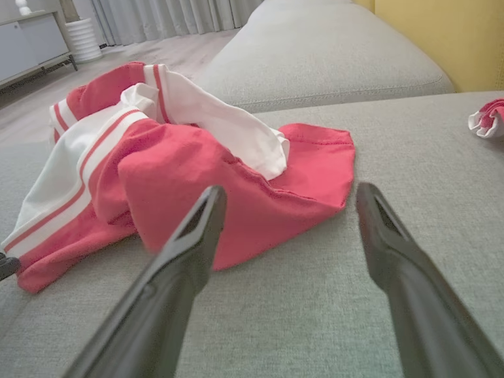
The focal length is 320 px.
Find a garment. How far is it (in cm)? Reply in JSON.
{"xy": [153, 141], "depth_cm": 18.2}
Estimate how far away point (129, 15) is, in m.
3.524
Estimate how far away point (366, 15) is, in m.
1.076
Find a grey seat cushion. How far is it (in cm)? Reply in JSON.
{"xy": [313, 55], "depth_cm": 68.5}
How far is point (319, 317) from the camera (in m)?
0.173
